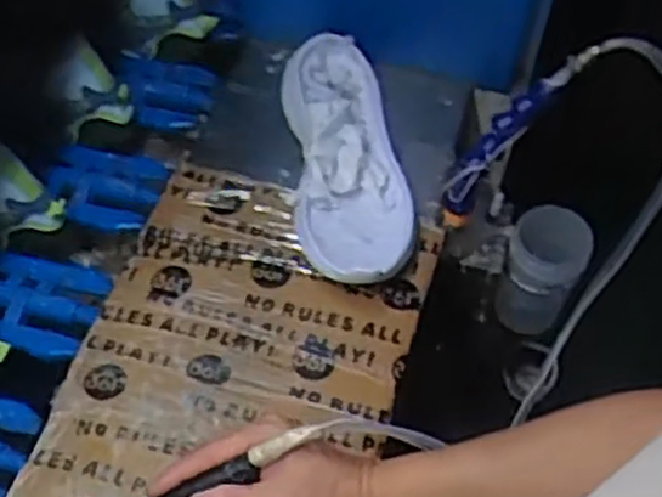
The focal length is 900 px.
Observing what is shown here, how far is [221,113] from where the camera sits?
36.27 inches

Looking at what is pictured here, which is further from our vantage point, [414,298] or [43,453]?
[414,298]

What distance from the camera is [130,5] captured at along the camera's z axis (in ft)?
2.923

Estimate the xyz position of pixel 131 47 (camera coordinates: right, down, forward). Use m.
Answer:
(-0.211, -0.212, 0.943)

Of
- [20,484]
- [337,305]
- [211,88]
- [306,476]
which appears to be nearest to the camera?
[306,476]

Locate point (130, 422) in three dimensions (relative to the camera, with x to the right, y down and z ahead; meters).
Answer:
(-0.151, 0.131, 0.667)

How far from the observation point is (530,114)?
729mm

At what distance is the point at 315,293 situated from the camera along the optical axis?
743mm

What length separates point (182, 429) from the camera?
66.5cm

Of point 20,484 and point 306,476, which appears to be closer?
point 306,476

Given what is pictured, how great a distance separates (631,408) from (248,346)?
29.4 cm

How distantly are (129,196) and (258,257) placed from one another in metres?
0.164

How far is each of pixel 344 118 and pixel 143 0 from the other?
257mm

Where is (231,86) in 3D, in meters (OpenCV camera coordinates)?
(-0.103, -0.167, 0.930)

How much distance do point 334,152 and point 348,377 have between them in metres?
0.205

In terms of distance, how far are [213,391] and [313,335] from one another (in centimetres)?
9.4

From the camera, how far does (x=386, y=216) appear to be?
78.0 centimetres

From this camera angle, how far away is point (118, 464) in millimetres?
645

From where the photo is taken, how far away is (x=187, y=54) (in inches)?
37.72

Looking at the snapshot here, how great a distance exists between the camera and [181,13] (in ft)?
3.035

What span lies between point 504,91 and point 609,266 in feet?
0.736

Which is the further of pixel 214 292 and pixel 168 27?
pixel 168 27

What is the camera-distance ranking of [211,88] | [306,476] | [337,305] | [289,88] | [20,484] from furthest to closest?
[211,88] → [289,88] → [337,305] → [20,484] → [306,476]
